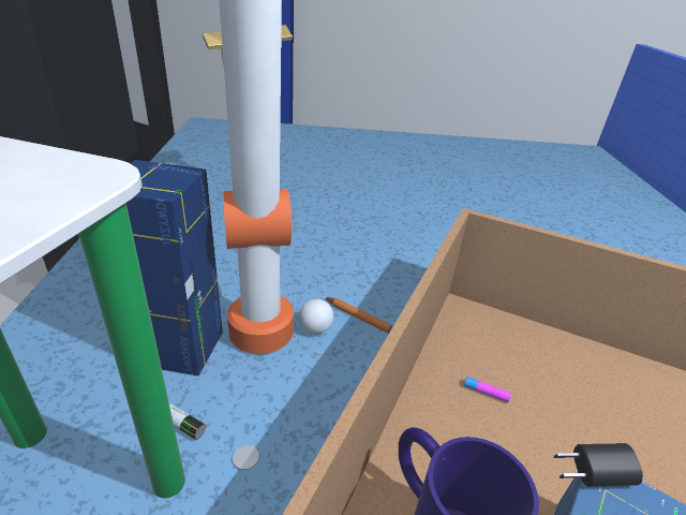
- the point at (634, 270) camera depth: 0.478 m
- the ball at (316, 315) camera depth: 0.493 m
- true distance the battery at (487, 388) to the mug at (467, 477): 0.135 m
